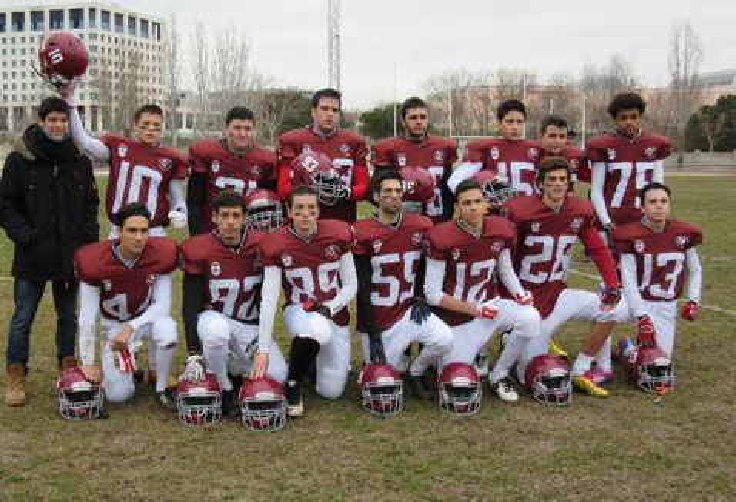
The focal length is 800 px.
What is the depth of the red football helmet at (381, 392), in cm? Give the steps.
Edges: (381, 363), (381, 416)
Physical size ~ 31.4 cm
Size in pixels = 416 - 363 = 53 px
Distance = focal length * physical size / size in pixels = 800 * 31.4 / 53 = 474.0 cm
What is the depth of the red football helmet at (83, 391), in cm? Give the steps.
Edges: (78, 367), (78, 419)
Physical size ~ 30.5 cm
Size in pixels = 419 - 367 = 52 px
Distance = focal length * physical size / size in pixels = 800 * 30.5 / 52 = 469.2 cm
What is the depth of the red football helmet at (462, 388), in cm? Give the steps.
Edges: (459, 362), (459, 414)
Physical size ~ 31.2 cm
Size in pixels = 414 - 362 = 52 px
Distance = focal length * physical size / size in pixels = 800 * 31.2 / 52 = 480.0 cm
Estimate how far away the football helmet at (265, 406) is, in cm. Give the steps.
Edges: (263, 376), (263, 430)
Physical size ~ 31.0 cm
Size in pixels = 430 - 376 = 54 px
Distance = focal length * physical size / size in pixels = 800 * 31.0 / 54 = 459.3 cm
